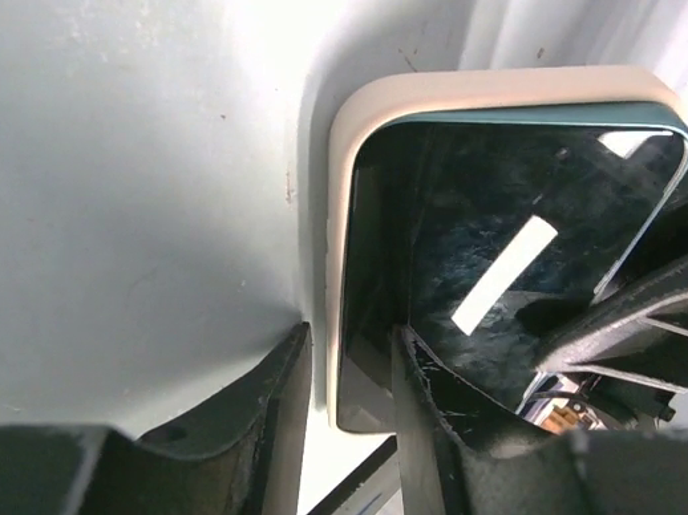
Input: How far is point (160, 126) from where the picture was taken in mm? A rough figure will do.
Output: about 79 mm
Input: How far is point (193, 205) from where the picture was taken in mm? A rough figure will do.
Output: about 93 mm
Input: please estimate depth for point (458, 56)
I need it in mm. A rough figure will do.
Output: about 133 mm
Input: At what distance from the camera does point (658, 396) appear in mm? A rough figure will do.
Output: about 454 mm
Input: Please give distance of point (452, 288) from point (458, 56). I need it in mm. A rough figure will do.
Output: about 60 mm
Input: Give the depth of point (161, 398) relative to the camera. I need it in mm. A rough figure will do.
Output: about 118 mm
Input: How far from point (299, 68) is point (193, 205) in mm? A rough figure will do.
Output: about 31 mm
